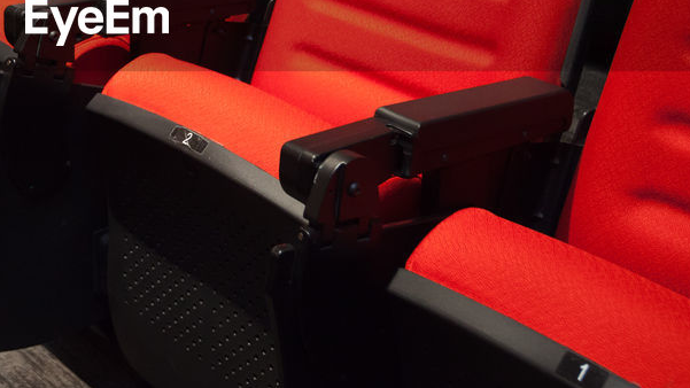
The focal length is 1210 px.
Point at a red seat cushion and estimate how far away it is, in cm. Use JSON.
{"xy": [232, 115], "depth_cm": 150.8}
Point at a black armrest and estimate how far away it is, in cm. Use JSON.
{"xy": [415, 144], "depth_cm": 133.2}
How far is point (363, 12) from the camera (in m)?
1.785
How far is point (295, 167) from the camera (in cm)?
131.0
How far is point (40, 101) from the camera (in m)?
1.772
